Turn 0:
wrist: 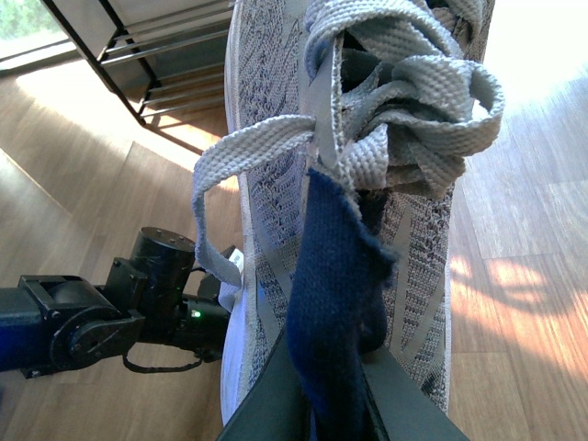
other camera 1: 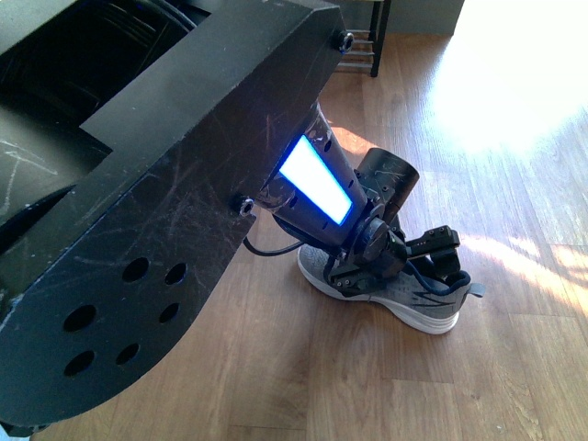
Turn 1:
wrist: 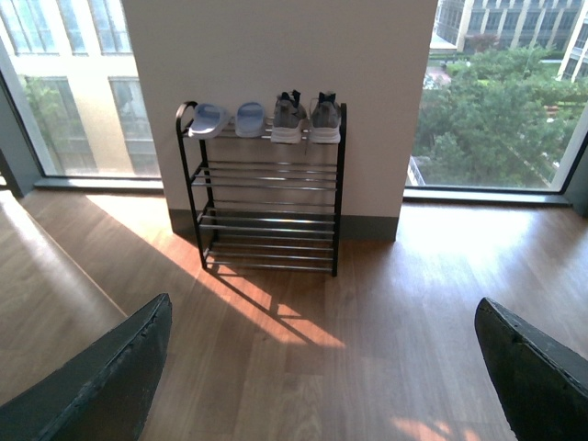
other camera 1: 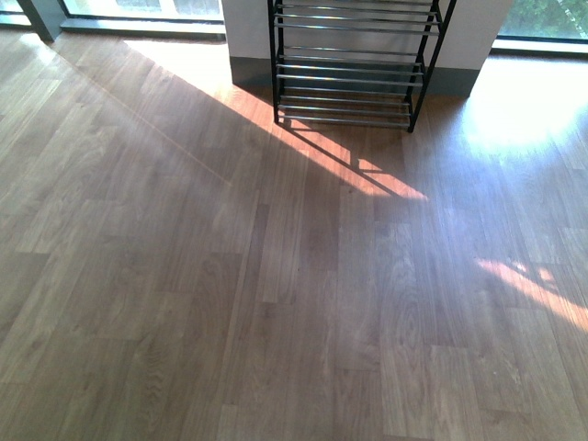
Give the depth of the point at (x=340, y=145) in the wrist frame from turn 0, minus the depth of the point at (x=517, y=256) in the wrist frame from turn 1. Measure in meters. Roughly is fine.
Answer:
-1.26
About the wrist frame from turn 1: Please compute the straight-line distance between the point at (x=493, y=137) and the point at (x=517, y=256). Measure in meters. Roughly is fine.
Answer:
0.57
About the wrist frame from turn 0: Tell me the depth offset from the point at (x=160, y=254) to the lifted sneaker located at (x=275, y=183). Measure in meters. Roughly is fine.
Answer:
-0.25
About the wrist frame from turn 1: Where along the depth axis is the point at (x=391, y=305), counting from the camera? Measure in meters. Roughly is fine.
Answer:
1.11
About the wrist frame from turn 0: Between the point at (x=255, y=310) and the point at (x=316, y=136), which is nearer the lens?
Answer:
point at (x=316, y=136)
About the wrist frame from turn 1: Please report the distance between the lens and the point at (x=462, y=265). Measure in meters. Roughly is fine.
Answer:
1.28
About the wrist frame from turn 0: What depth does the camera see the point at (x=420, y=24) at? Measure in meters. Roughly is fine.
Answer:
0.07
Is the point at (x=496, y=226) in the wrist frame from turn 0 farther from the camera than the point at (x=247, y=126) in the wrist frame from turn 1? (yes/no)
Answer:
no
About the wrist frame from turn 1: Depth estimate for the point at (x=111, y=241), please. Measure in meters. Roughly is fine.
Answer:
1.40
